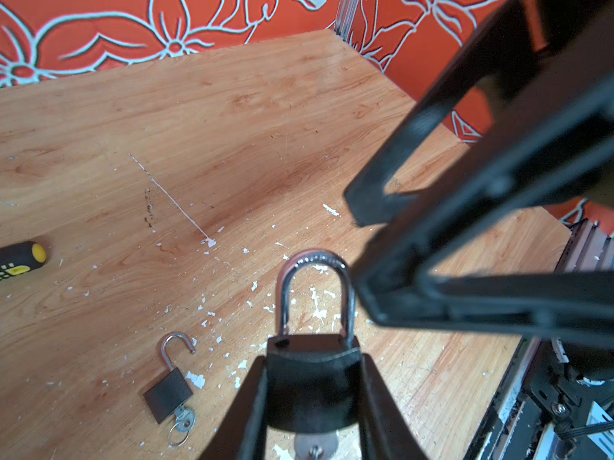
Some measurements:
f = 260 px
Find the depth of the padlock at x=313, y=393. Measure in centimeters. Leave out the unit.
Answer: 8.4
Please give distance of the table at x=215, y=119 from the spot at x=536, y=278. Measure in centimeters. Leave out the unit.
Answer: 46.5
What distance is the spot at x=194, y=77 from the camera at (centimeters)? Leave out the unit.
Answer: 47.0
Measure how far the spot at x=194, y=77 and the padlock at x=313, y=393 are from each other. Measure in centimeters. Leave out the unit.
Answer: 53.9
What distance is the table at x=215, y=119 from the camera at (centimeters)? Leave out the unit.
Answer: 43.1
How far away from the viewer does the spot at x=536, y=278 sit (centimeters)? Leave out the unit.
Answer: 5.3
Between the spot at x=107, y=96 and the spot at x=276, y=268, which is further from where the shot was taken?
Answer: spot at x=107, y=96
